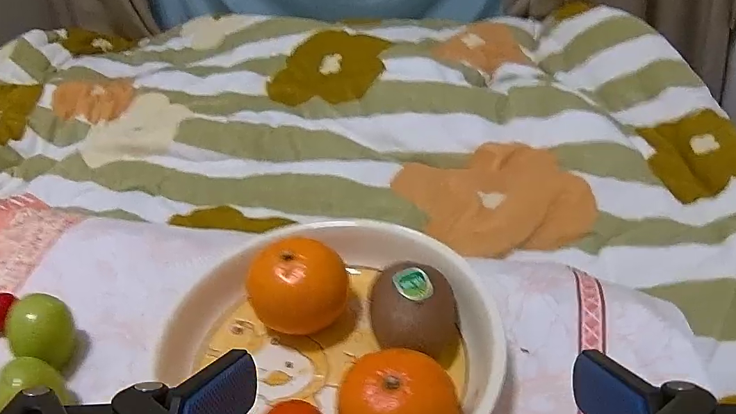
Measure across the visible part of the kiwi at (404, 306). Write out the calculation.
True span: about 5.2 cm
Edges: (369, 298), (459, 319)
Span in pixels = sqrt((459 - 369)^2 + (319 - 298)^2) = 92 px
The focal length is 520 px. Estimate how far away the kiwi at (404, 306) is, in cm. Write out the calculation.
Distance = focal length * true span / span in pixels = 520 * 5.2 / 92 = 29.4 cm
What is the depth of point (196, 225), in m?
0.715
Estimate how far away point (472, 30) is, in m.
1.122
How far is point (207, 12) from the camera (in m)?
1.516
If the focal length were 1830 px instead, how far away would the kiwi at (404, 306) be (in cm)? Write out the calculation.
Distance = focal length * true span / span in pixels = 1830 * 5.2 / 92 = 103.4 cm
